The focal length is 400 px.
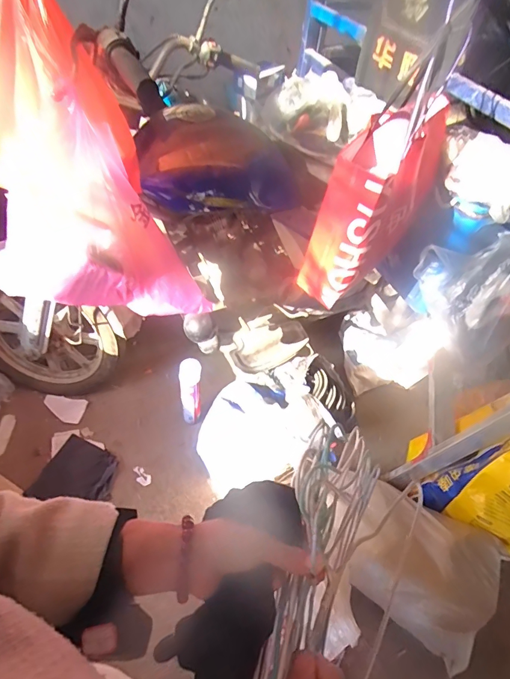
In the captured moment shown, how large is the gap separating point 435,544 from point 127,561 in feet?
3.360

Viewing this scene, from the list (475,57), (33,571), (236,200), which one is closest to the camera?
(33,571)

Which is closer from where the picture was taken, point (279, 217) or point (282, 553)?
point (282, 553)

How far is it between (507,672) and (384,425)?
0.804 meters

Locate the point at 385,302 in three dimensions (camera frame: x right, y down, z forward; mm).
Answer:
(588, -167, 1818)

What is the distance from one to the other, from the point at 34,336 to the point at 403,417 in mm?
1416

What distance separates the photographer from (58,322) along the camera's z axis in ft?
4.555

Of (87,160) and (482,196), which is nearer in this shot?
(87,160)

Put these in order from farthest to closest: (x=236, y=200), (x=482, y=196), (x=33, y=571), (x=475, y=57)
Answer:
(x=475, y=57) → (x=236, y=200) → (x=482, y=196) → (x=33, y=571)

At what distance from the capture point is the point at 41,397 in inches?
60.49

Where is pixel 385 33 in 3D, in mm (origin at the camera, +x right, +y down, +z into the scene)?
(404, -947, 1244)

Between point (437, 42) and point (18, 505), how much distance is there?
3.008ft

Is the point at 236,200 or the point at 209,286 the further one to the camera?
the point at 209,286

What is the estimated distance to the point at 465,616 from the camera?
1055 mm

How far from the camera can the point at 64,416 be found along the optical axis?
1532mm

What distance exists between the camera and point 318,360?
1452 millimetres

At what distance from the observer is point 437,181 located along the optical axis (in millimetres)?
1024

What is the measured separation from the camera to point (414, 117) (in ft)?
2.487

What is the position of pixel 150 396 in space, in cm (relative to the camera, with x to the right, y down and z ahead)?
(-41.6, 22.9, 160.5)

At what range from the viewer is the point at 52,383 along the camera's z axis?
153.5 cm

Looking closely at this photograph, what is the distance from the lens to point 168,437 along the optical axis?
5.020 feet

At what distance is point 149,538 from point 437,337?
1.551 metres

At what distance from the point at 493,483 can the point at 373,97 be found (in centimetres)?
126.0
